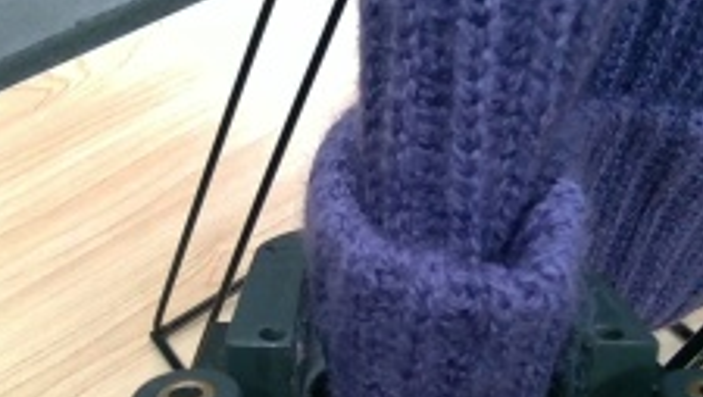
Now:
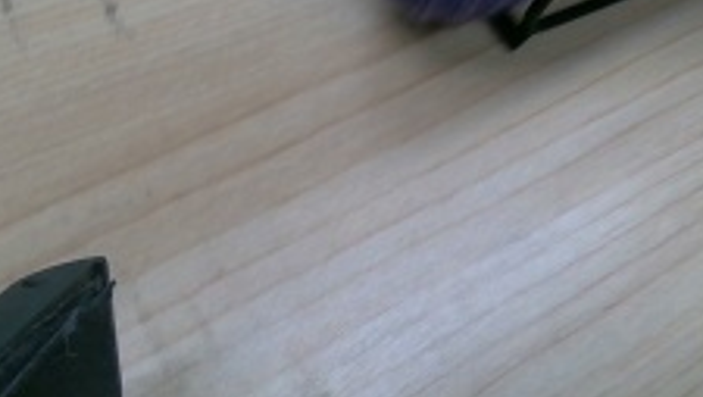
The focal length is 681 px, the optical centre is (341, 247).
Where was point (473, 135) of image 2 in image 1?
out of view
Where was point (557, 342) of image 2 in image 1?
out of view
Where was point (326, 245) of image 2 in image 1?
out of view
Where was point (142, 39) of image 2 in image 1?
out of view
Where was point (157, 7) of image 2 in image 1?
out of view
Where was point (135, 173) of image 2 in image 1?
out of view
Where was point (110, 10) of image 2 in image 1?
out of view
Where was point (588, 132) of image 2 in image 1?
out of view
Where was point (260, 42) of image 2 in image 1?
out of view
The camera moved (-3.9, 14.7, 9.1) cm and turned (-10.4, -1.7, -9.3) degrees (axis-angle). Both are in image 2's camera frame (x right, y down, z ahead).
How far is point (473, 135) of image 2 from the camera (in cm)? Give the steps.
Match in image 1: out of view, so can't triangulate
Depth ≈ 15.1 cm
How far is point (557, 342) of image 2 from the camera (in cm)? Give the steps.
Match in image 1: out of view, so can't triangulate
Depth ≈ 13.2 cm
